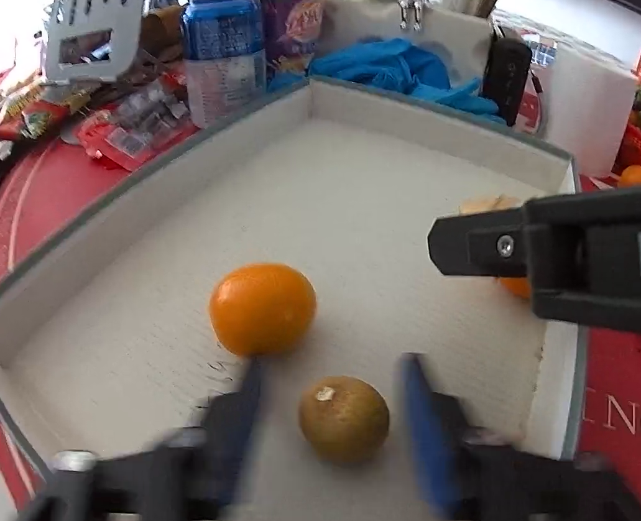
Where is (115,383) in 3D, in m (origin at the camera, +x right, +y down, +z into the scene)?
(-0.078, 0.046, 0.125)

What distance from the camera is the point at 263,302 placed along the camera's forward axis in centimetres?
12.3

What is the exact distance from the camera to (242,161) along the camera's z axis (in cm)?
24.0

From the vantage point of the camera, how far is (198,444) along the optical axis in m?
0.075

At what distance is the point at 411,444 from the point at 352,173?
0.166 m

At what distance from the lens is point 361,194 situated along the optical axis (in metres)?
0.217

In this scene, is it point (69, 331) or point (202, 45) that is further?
point (202, 45)

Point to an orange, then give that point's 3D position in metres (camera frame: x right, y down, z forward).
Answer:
[263,309], at (-0.019, 0.016, 0.123)

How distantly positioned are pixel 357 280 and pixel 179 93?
248 mm

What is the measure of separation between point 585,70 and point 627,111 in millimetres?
57

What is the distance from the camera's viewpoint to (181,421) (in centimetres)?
11.7

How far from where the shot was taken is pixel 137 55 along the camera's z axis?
0.240 meters

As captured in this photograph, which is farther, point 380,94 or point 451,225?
point 380,94

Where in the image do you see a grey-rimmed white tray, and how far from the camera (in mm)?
[405, 193], 219 mm

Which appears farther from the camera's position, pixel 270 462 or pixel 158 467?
pixel 270 462

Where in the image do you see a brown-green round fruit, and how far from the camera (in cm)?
[344,429], 9.7 cm

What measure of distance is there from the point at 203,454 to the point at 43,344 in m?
0.117

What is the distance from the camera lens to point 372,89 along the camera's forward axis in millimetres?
261

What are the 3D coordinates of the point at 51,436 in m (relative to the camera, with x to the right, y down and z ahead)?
(-0.101, 0.065, 0.105)

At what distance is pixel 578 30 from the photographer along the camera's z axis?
1265 mm
